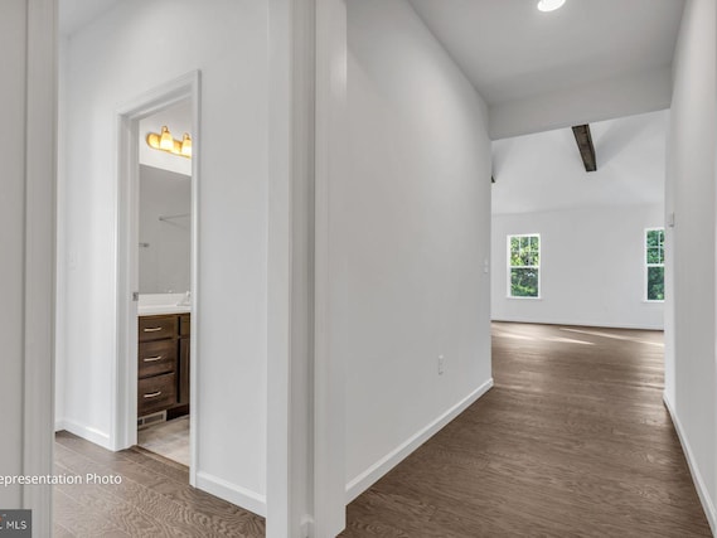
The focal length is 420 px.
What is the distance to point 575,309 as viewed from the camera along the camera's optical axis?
29.6ft

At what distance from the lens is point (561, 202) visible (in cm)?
888

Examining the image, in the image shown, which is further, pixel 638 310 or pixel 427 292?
pixel 638 310

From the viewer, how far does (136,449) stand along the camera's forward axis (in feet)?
8.24

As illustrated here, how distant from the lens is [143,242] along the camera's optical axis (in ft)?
11.1

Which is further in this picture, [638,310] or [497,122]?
[638,310]

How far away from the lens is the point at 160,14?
2.33 meters

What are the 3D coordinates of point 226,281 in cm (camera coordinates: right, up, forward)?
(-64, -6, 200)

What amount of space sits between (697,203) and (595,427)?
1652 millimetres

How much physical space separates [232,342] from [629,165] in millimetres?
7803

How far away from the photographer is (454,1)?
8.36ft

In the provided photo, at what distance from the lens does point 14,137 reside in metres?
0.82

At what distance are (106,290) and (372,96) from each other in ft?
6.47

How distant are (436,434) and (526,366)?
8.54 ft

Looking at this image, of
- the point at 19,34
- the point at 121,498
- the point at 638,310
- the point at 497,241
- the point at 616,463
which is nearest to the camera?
the point at 19,34

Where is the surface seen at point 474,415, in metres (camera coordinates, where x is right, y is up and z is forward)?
(0.88, -1.11, 3.20)

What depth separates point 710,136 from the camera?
5.75ft

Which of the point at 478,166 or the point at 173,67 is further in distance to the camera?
the point at 478,166

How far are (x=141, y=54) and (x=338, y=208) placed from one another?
5.55 ft

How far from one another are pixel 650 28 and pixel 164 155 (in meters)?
3.65

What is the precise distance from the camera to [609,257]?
8708mm

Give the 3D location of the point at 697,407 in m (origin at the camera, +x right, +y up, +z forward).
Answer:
(1.64, -0.67, 2.07)

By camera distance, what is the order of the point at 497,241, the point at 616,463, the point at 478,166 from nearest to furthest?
the point at 616,463 → the point at 478,166 → the point at 497,241
